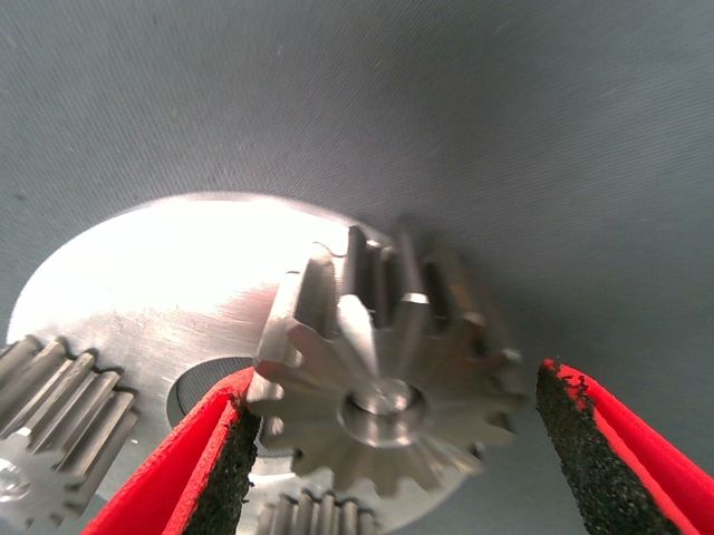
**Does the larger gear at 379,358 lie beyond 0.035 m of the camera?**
Yes

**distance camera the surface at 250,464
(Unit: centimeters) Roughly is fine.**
9 cm

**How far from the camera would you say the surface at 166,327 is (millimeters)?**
109 mm

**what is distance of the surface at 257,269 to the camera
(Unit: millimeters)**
101 mm

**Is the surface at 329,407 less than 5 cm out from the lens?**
No

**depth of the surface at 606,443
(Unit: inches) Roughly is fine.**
3 in

